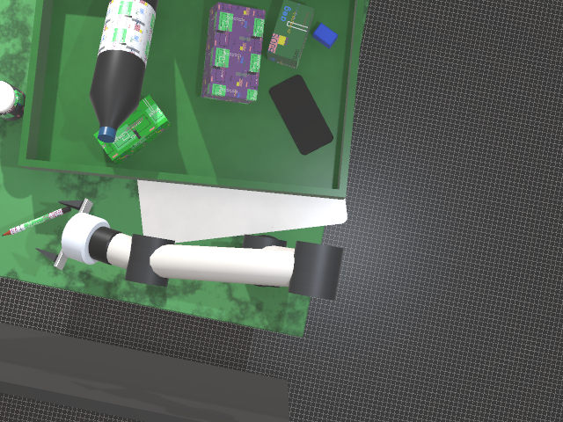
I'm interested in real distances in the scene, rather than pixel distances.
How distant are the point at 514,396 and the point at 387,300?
41.7 centimetres

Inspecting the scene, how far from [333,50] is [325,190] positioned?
282 mm

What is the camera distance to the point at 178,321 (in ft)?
8.54

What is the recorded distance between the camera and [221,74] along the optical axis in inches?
70.80

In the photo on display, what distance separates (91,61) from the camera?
6.164 feet

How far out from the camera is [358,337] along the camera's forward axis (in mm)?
2601

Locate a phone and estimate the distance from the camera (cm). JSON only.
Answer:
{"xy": [301, 114], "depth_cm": 186.5}

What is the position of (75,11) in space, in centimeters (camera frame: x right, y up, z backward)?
(-39.4, 38.0, -188.4)

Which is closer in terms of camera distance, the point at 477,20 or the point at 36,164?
the point at 36,164

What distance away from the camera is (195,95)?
187.6 cm

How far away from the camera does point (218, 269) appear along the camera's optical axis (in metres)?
1.58

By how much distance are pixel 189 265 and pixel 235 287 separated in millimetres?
265

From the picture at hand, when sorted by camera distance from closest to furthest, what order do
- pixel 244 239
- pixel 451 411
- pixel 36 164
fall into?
pixel 244 239
pixel 36 164
pixel 451 411

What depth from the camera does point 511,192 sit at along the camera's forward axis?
2.62 metres

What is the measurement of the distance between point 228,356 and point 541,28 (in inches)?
47.60

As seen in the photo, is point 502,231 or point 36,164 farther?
point 502,231

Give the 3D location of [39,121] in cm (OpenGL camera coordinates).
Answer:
(-45.8, 16.9, -186.5)

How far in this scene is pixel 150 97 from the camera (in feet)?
5.91
